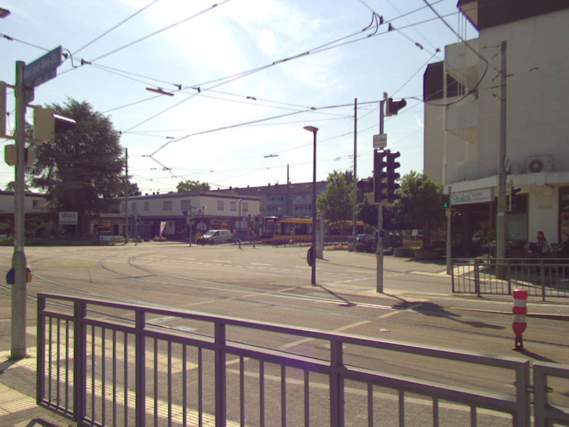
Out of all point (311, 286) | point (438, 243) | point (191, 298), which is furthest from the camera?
point (438, 243)

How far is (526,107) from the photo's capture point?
20.9 meters

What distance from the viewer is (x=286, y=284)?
49.3ft

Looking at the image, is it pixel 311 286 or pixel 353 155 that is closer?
pixel 311 286

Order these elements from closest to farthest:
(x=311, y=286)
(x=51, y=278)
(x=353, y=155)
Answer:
1. (x=311, y=286)
2. (x=51, y=278)
3. (x=353, y=155)

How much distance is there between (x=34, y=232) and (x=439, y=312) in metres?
69.3

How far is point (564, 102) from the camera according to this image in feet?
66.4

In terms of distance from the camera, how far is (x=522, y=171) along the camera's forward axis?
20.5 m

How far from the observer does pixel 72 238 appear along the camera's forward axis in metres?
60.5

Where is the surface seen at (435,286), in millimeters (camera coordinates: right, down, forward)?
(4831, 2310, 16141)

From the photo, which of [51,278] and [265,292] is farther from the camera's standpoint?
[51,278]

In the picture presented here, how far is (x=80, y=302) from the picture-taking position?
10513mm

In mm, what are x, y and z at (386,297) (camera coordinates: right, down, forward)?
(2524, 2041, 12405)

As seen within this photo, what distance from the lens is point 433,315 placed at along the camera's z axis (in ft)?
32.8

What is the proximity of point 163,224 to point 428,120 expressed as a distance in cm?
4288

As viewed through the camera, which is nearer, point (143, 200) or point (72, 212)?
point (72, 212)

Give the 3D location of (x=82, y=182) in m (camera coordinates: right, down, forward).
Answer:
(-25.22, -3.77, 58.46)

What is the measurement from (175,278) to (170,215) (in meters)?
58.7

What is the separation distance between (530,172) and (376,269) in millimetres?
7381

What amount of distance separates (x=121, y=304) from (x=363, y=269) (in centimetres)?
1503

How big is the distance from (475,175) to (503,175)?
86.9 inches

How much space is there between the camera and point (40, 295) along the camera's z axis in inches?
447

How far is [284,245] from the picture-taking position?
50.7 m
